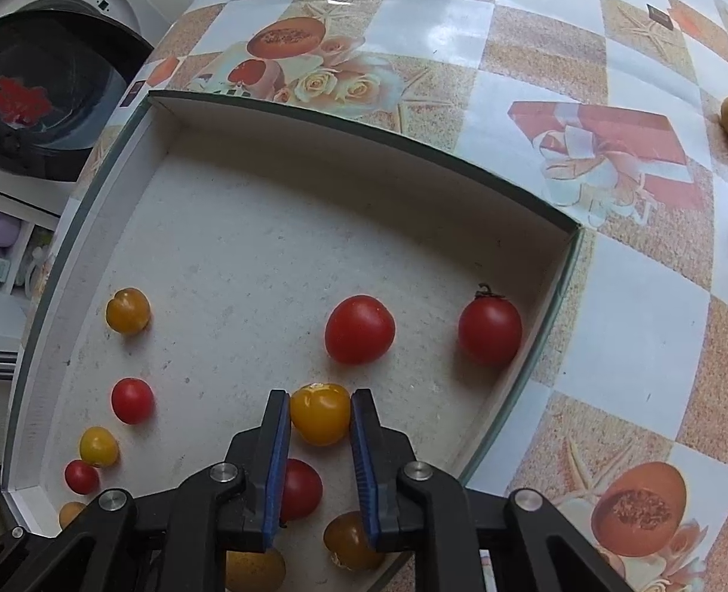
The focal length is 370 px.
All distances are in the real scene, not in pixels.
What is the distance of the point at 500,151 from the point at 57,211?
3.166 ft

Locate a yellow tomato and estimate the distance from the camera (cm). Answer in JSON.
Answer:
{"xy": [321, 413], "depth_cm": 11.1}

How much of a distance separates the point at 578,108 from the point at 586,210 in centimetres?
5.3

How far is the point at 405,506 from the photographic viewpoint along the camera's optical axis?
7.2 cm

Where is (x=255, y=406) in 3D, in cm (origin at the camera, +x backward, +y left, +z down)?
(-13.7, 4.3, 4.4)

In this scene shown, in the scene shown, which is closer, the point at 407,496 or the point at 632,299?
the point at 407,496

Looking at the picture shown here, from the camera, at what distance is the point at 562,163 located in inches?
5.15

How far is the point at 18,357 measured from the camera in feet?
0.640

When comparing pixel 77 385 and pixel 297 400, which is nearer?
pixel 297 400

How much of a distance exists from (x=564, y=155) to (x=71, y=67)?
26.15 inches

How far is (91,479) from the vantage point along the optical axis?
139 mm

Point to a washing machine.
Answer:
(28, 99)

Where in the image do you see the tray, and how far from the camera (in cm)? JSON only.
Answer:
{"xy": [303, 141], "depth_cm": 13.7}

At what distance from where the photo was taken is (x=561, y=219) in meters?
0.096

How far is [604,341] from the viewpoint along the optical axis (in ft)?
0.380

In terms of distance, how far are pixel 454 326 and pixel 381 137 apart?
0.069 meters

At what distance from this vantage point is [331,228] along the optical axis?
0.145 metres

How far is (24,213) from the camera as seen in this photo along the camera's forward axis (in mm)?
574

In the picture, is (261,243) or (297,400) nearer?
(297,400)

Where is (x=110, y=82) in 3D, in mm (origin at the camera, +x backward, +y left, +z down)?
(-609, 579, -525)
